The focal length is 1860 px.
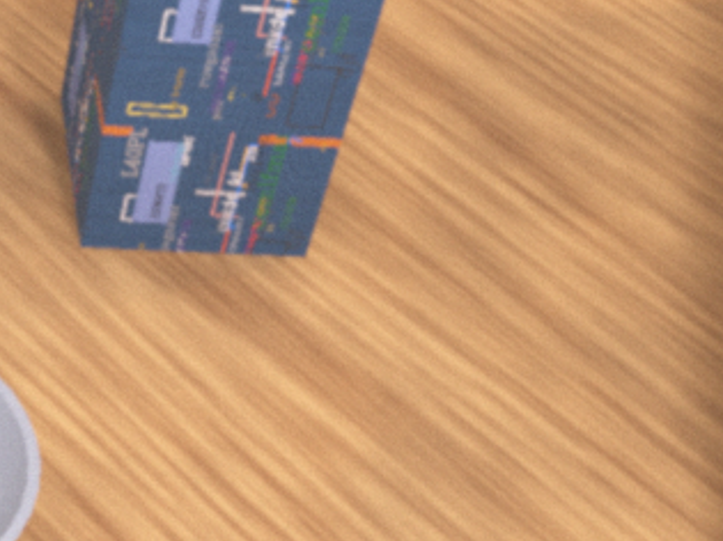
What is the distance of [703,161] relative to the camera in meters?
0.67

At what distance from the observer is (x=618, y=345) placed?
1.921 feet

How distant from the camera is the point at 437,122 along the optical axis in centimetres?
64.8

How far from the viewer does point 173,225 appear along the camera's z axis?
558 mm
